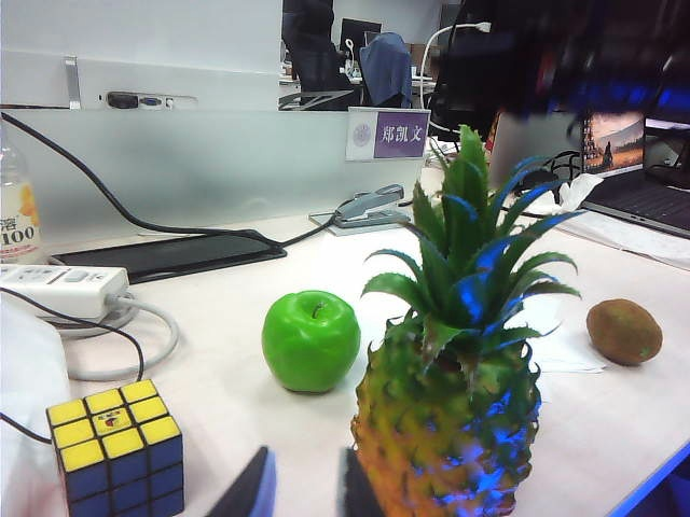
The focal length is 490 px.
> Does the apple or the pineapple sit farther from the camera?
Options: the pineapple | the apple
the apple
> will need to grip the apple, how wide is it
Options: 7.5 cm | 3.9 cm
7.5 cm
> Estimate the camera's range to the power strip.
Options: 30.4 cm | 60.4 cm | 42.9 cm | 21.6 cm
42.9 cm
